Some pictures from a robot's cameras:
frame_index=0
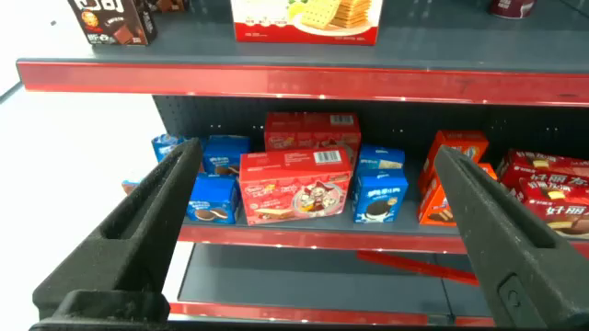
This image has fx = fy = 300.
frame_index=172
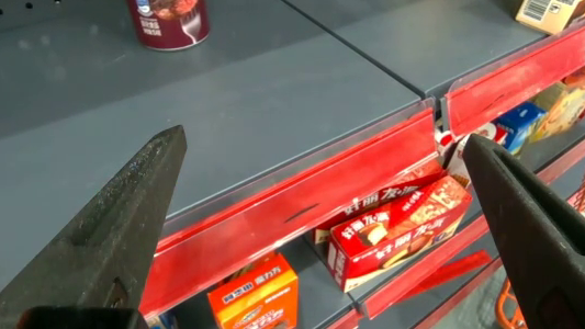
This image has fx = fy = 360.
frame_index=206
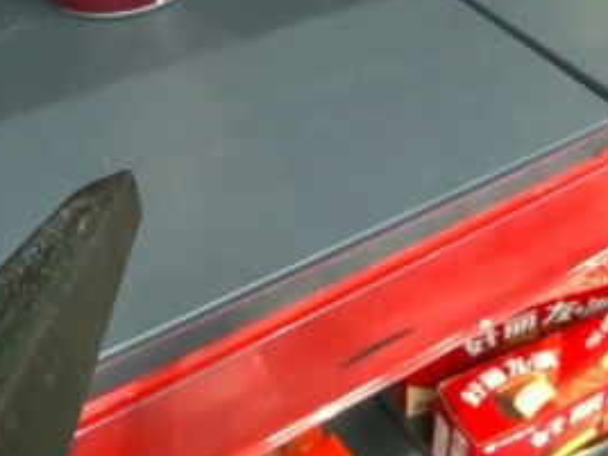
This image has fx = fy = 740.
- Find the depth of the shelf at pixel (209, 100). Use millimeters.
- Close to 279 millimetres.
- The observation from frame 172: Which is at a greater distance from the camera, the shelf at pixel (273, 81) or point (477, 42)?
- That's point (477, 42).
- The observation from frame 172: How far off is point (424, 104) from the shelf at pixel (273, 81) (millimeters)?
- Roughly 114 millimetres in a straight line.
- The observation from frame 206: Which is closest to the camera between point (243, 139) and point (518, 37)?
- Point (243, 139) is in front.
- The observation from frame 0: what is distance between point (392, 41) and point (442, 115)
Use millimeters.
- About 407 millimetres.
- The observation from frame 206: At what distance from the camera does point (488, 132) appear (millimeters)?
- 258 millimetres, roughly.
